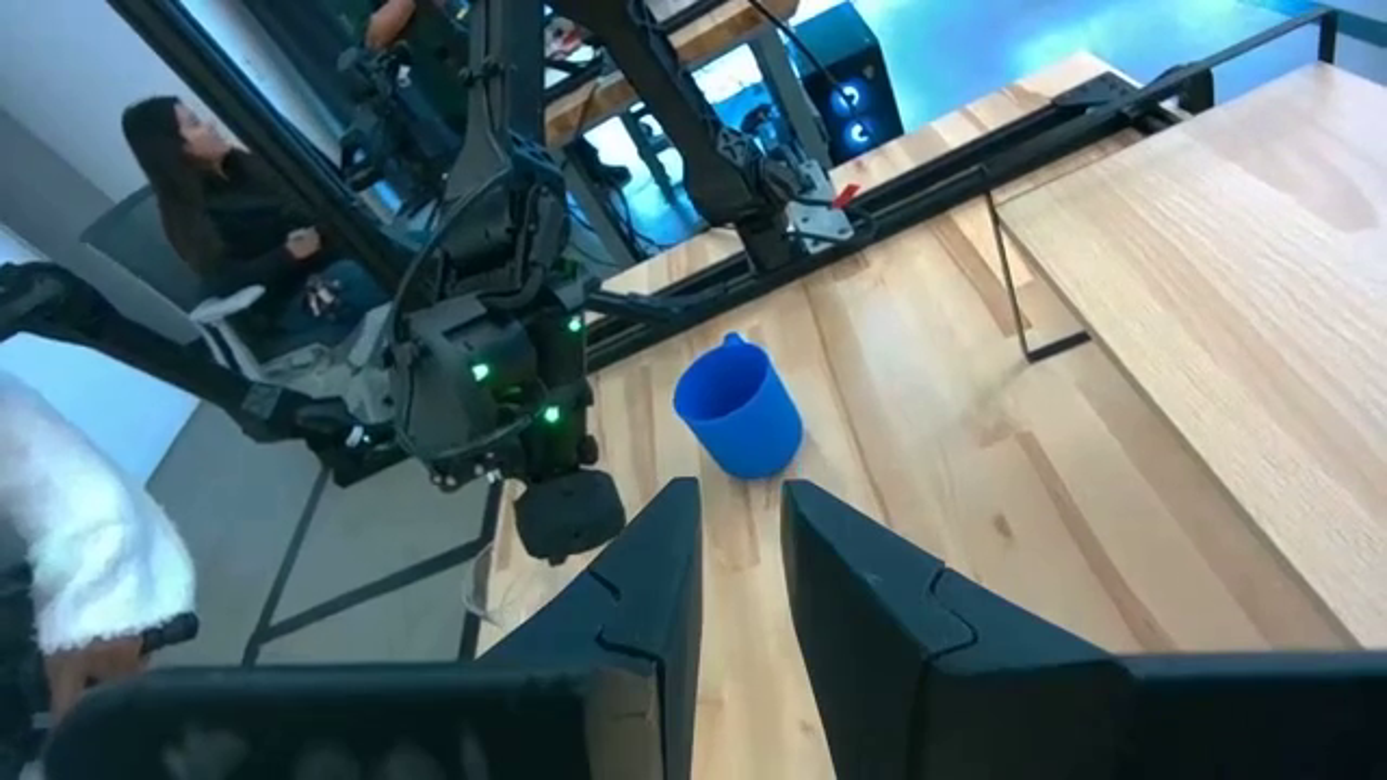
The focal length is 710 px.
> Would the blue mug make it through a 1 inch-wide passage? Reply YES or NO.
NO
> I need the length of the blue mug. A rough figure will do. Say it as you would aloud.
five inches
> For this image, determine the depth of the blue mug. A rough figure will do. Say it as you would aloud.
twenty-one inches
